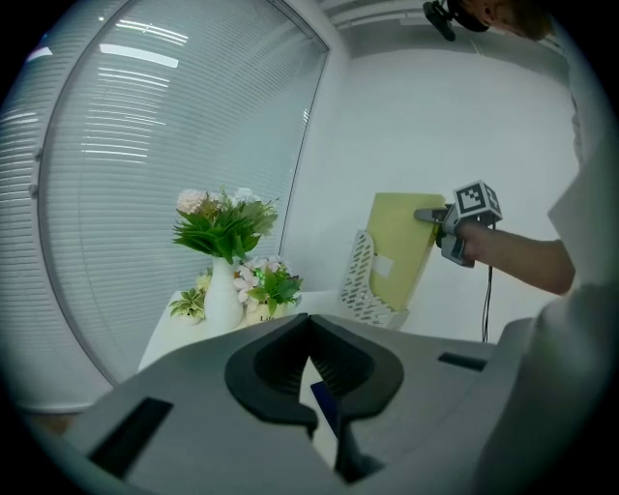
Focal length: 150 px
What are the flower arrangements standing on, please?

A white tabletop.

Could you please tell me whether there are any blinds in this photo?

Yes, there are blinds.

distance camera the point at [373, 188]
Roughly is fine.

About 82 cm from the camera.

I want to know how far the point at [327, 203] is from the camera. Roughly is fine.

Around 99 cm.

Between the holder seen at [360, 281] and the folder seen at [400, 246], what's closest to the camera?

The folder is closest.

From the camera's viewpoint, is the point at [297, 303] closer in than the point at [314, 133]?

yes

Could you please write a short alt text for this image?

A person's gripper holds a yellow folder at a white perforated file holder, beside vases of flowers.

